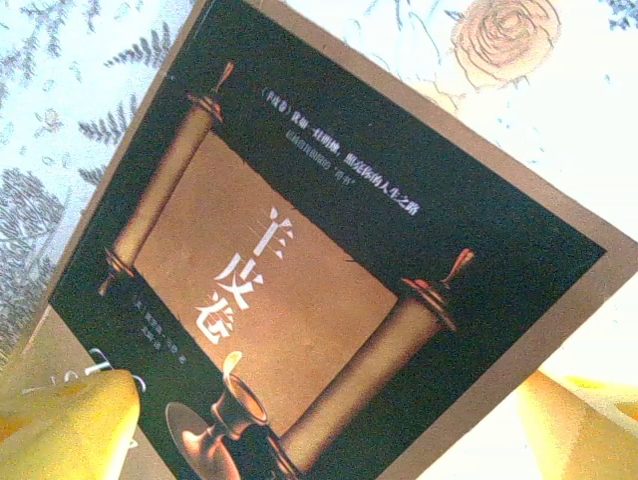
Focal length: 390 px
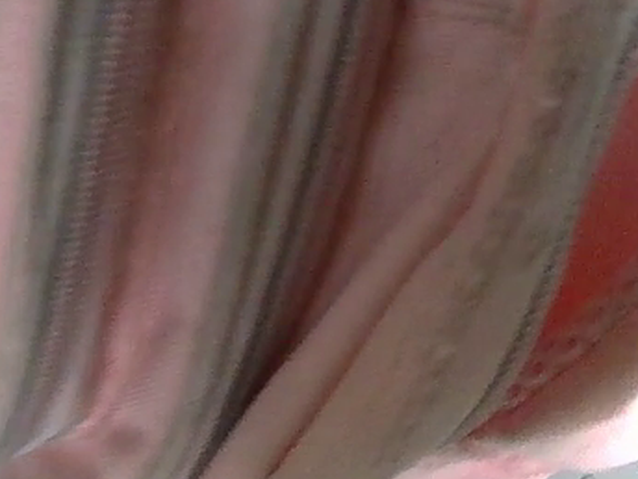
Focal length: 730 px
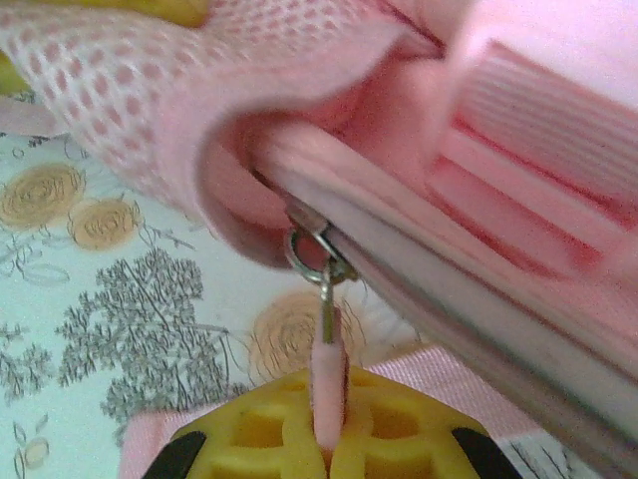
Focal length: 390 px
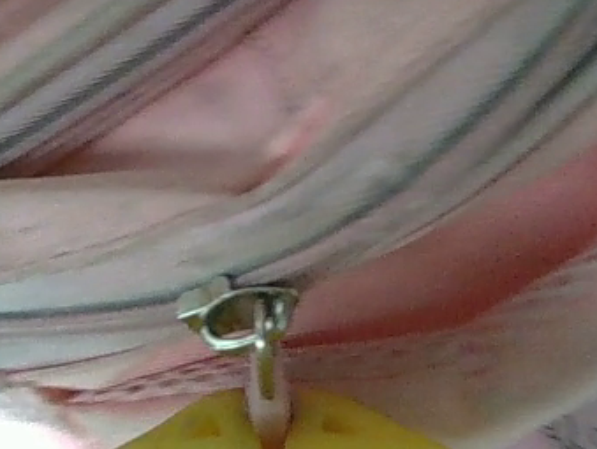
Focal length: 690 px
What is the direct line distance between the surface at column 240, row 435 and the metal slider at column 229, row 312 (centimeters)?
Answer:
1.7 centimetres
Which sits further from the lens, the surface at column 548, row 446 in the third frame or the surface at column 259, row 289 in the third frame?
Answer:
the surface at column 259, row 289 in the third frame
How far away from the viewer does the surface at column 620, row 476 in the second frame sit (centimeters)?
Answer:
14.1 centimetres
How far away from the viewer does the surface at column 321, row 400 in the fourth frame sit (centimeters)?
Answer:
8.9 centimetres
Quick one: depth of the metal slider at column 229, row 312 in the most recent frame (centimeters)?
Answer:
9.1 centimetres
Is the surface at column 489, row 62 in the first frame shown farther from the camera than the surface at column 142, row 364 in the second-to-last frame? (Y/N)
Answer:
N
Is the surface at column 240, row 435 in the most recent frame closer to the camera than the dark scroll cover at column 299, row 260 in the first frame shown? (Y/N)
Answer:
Y
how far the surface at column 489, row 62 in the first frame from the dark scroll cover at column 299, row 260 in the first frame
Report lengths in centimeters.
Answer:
7.7 centimetres
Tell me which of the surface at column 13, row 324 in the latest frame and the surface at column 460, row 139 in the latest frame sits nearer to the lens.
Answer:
the surface at column 460, row 139 in the latest frame
